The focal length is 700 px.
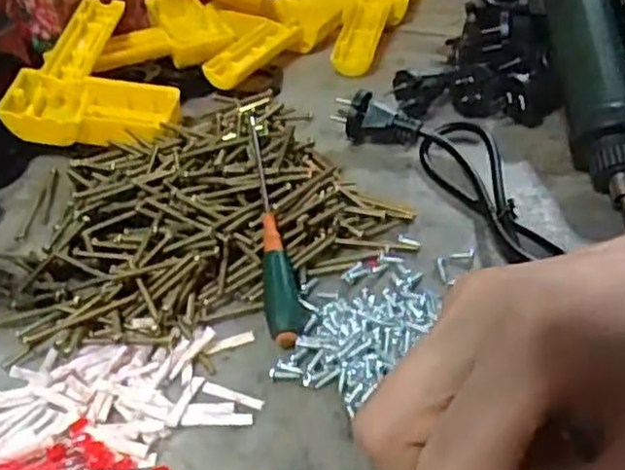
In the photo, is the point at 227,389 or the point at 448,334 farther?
the point at 227,389

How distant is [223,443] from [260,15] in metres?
0.409

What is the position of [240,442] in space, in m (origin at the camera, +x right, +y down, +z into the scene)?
(-0.031, 0.088, 0.297)

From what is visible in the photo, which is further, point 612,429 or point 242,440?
point 242,440

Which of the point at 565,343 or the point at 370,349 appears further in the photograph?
the point at 370,349

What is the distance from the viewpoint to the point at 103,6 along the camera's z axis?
540 millimetres

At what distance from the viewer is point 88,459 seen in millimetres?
283

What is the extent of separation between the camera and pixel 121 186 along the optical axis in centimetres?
40.6

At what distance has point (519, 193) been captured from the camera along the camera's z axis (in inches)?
16.47

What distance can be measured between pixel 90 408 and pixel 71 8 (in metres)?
0.352

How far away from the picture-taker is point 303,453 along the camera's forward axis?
0.292 meters

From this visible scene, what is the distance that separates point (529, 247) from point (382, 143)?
0.136 meters

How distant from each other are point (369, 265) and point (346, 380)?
0.080 meters

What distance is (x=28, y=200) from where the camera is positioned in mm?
450

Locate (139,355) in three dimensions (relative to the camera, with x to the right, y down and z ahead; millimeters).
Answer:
(-82, 57, 328)

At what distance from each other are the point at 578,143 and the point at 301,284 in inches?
7.34

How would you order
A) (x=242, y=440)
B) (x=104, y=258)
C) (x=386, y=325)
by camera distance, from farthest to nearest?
(x=104, y=258) → (x=386, y=325) → (x=242, y=440)

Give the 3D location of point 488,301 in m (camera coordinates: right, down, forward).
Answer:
(0.046, 0.017, 0.187)

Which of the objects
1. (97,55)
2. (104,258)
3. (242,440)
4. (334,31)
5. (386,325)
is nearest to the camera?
(242,440)

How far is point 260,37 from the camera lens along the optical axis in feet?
1.873

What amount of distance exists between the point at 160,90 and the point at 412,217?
0.656ft

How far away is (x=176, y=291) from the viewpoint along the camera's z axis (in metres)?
0.349

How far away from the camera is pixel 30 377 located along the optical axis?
1.062ft
